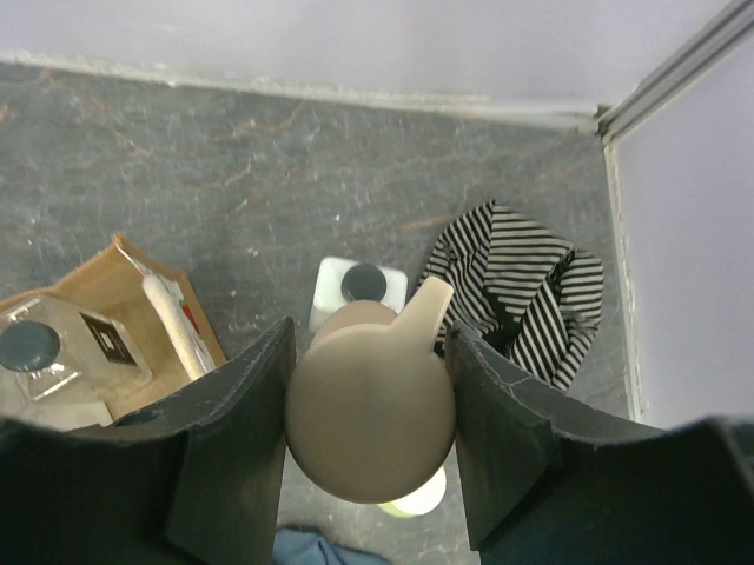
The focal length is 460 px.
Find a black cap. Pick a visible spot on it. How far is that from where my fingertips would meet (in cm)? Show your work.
Where the fingertips would meet: pixel (371, 336), depth ≈ 14.9 cm
Black cap: pixel (30, 344), depth ≈ 31.2 cm
Forward = object depth - fingertip depth = 31.2 - 14.9 = 16.3 cm
Right of the fingertips ≈ -23.6 cm
Down from the fingertips ≈ 2.5 cm
Straight-line distance = √(forward² + right² + down²) = √(16.3² + (-23.6)² + 2.5²) = 28.8 cm
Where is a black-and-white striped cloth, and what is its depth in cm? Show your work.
Pixel: (527, 287)
Edge pixels: (429, 260), (594, 335)
Size in pixels = √((594 - 429)² + (335 - 260)²) = 181 px
Real size ≈ 19.7 cm
Distance from the camera = focal length · real size / size in pixels = 460 · 19.7 / 181 = 50.1 cm
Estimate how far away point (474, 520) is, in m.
0.113
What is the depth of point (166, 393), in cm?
47.9
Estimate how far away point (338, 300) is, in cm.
37.0
